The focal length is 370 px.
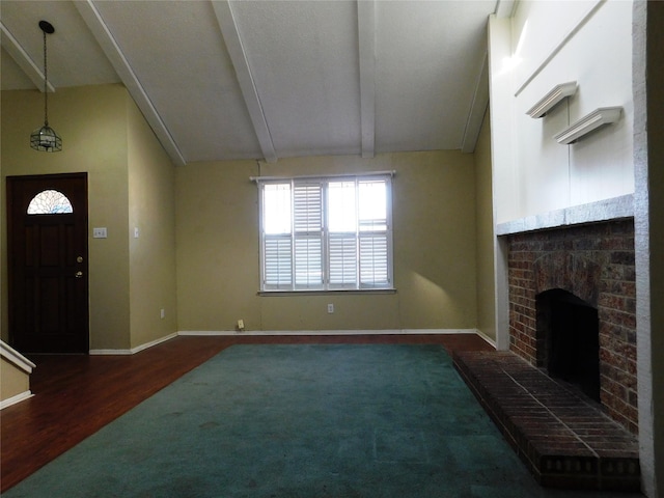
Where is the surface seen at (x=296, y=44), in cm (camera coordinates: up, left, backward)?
(211, 37, -385)

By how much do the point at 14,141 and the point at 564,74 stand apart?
227 inches

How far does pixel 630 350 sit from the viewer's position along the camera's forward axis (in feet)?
5.78

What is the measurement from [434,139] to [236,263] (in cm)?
325

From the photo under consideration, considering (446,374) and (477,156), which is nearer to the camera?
(446,374)

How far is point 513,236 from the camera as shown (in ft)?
10.9

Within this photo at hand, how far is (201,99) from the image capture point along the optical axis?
4457 millimetres

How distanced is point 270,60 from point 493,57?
2.25 metres

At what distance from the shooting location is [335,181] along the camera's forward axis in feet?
17.3

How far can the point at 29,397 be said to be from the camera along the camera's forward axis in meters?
2.93

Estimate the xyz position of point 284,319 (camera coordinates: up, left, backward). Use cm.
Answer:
(-99, 67, -528)

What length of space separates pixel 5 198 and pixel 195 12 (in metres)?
3.23

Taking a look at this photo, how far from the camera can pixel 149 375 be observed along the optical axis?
11.5 feet

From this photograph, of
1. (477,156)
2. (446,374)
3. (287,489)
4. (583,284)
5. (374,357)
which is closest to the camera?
(287,489)

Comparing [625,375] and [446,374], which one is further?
[446,374]

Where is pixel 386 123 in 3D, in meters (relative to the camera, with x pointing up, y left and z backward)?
(1.59, -0.69, -4.75)

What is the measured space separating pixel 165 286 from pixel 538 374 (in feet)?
14.8

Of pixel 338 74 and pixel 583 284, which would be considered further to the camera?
pixel 338 74

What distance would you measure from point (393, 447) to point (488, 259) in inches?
121

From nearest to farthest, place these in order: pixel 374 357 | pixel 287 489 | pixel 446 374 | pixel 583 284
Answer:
pixel 287 489, pixel 583 284, pixel 446 374, pixel 374 357

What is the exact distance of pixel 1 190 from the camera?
4.47m

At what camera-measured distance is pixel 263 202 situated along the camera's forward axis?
17.7 ft

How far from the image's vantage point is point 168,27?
3725 mm
